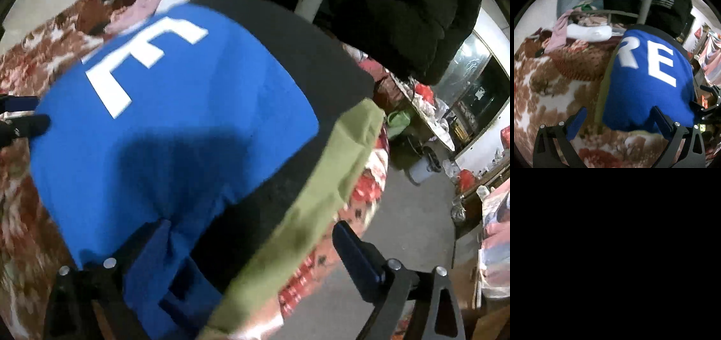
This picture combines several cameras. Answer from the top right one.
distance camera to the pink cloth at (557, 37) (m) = 0.316
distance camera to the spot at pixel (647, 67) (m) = 0.117
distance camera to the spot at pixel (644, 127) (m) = 0.094
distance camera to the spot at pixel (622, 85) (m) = 0.110
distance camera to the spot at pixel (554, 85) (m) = 0.190
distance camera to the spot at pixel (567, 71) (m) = 0.227
